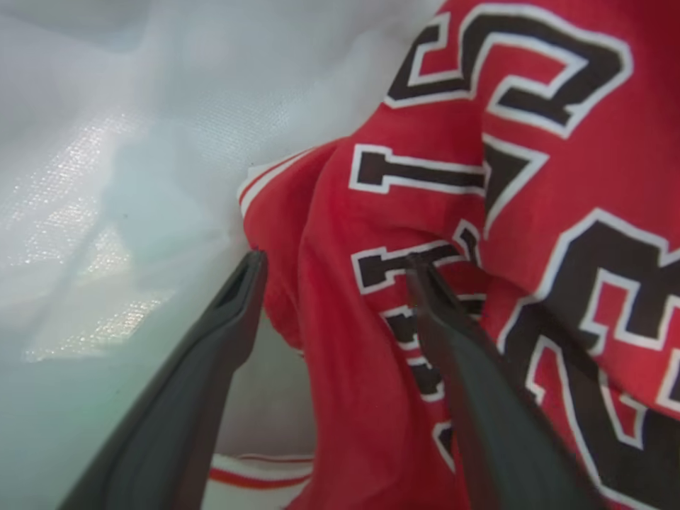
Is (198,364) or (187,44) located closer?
(198,364)

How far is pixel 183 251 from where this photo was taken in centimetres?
14.1

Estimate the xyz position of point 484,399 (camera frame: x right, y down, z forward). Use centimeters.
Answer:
(2.7, 2.7, 6.6)

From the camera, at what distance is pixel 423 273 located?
0.314ft

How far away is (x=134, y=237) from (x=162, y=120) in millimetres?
46

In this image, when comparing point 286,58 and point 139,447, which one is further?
point 286,58

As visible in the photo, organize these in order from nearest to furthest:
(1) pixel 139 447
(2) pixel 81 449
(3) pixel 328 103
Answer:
(1) pixel 139 447 < (2) pixel 81 449 < (3) pixel 328 103

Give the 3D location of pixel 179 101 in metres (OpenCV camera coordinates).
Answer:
(-0.058, -0.056, 0.121)

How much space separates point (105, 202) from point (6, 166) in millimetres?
30

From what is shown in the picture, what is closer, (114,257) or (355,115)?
(114,257)

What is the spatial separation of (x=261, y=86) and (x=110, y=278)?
0.096 m

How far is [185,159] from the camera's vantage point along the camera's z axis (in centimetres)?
13.3

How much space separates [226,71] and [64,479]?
15.5cm

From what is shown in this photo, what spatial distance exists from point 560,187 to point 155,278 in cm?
14.0

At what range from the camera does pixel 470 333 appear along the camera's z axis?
0.078 metres

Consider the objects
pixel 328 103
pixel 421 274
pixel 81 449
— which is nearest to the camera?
pixel 421 274

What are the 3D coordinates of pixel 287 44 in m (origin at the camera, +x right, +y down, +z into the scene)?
(-0.019, -0.080, 0.128)

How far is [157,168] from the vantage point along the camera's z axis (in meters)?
0.129

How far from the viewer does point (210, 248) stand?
146 millimetres

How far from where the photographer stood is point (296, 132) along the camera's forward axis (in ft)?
0.491

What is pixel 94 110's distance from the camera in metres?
0.107

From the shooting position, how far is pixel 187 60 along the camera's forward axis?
11.2cm

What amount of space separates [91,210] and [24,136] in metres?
0.031
